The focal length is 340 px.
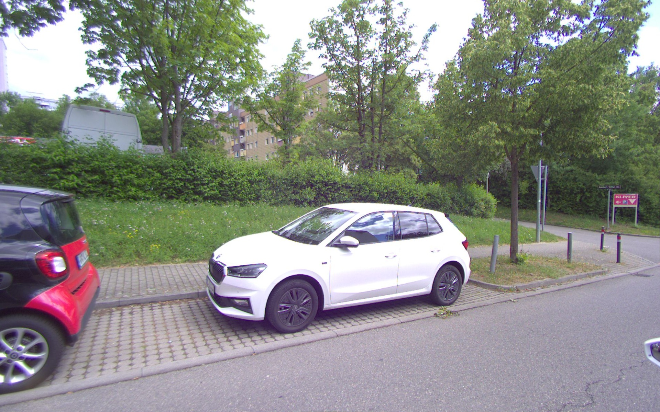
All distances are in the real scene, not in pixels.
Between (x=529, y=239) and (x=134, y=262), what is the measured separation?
1355 centimetres

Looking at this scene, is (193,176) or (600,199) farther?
(600,199)

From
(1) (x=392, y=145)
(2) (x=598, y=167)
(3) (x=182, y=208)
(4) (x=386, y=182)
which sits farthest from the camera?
(2) (x=598, y=167)

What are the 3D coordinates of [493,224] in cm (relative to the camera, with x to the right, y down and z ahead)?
(666, 64, 1402)

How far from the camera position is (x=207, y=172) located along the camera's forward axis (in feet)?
33.3

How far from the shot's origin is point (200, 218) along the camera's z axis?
804 cm

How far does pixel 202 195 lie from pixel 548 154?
30.2 ft

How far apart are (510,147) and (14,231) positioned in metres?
8.85

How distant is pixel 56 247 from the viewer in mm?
2796

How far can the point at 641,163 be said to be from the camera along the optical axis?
24.7 m

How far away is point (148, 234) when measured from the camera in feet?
23.2

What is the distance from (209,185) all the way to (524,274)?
27.9 feet

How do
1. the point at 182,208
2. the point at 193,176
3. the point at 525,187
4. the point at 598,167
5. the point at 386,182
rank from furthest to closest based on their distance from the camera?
1. the point at 525,187
2. the point at 598,167
3. the point at 386,182
4. the point at 193,176
5. the point at 182,208

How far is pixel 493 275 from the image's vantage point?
6671 millimetres

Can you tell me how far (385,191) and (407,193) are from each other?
1212 mm

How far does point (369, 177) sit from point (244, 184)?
526 cm

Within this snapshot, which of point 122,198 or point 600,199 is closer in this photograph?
point 122,198

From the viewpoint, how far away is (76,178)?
8.17 metres

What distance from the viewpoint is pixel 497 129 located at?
7309 mm

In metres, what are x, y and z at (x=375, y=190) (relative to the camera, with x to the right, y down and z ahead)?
(1.79, -0.72, 14.11)

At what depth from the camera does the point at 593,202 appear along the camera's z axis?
23661mm

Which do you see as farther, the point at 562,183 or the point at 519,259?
the point at 562,183

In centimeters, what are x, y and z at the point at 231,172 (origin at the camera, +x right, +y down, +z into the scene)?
(-316, -109, 1059)
